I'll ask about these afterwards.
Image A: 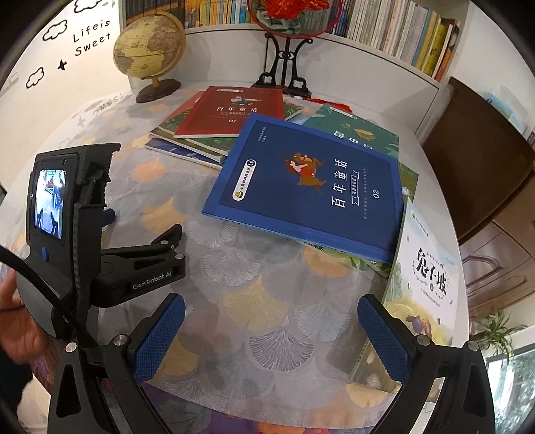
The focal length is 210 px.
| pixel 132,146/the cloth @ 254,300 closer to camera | The cloth @ 254,300. |
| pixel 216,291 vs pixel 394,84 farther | Pixel 394,84. |
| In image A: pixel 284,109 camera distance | 329 mm. |
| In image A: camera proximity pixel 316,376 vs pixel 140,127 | Pixel 316,376. |
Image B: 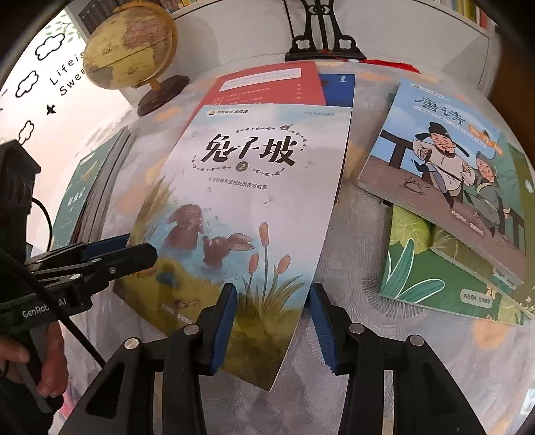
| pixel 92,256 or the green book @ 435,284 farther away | Pixel 92,256. |
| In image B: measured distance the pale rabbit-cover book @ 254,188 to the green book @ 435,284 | 144 mm. |
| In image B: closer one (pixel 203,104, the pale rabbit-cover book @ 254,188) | The pale rabbit-cover book @ 254,188. |
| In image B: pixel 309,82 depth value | 201 mm. |
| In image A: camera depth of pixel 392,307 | 167 mm. |
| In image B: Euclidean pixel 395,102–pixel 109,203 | 352 mm. |
